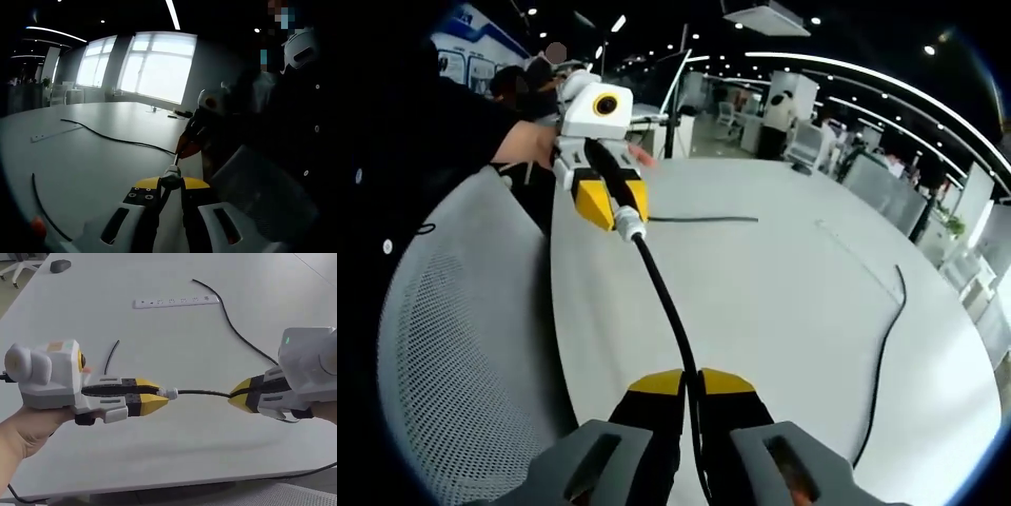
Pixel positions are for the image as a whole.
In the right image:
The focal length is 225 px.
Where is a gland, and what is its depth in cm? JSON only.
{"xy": [628, 225], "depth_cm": 15.5}
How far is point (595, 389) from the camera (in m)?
0.182
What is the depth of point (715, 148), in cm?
348.1
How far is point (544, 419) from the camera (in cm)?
14.5
